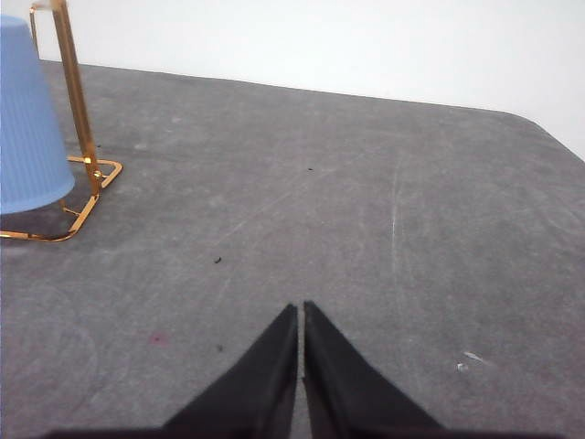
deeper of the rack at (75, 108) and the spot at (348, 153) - The spot at (348, 153)
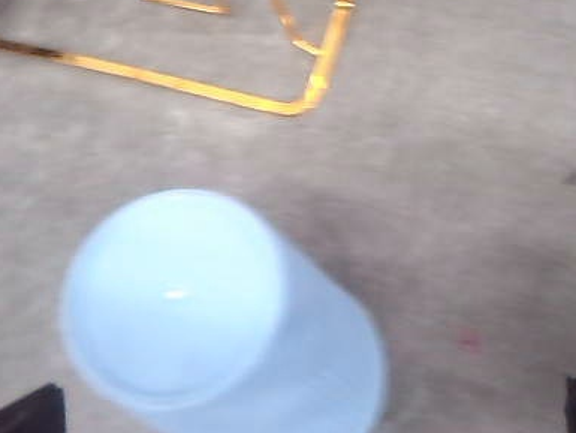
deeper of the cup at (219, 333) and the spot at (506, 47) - The spot at (506, 47)
